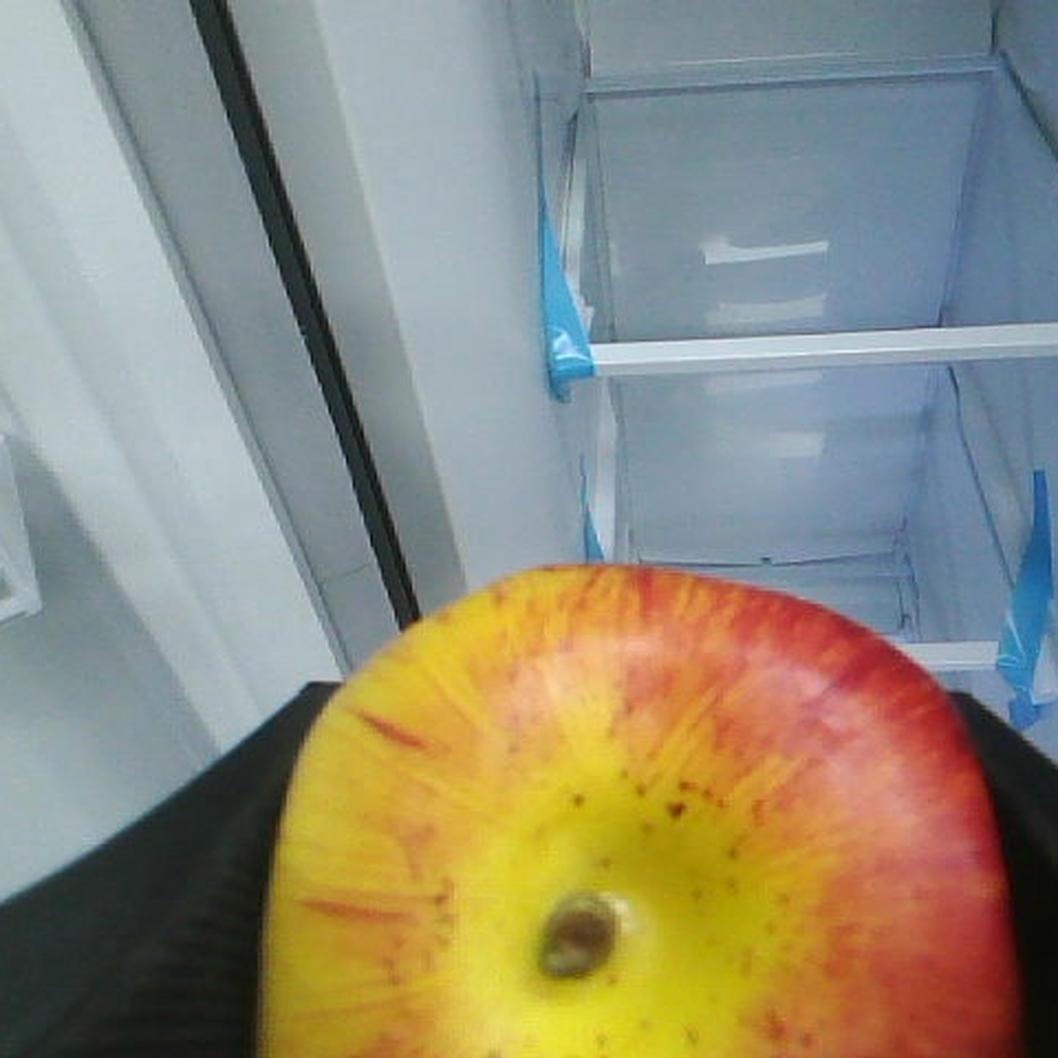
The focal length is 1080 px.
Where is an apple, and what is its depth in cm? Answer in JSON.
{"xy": [629, 810], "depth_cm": 8.5}
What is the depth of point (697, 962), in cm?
8.1
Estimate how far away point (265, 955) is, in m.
0.084
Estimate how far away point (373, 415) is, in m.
0.289
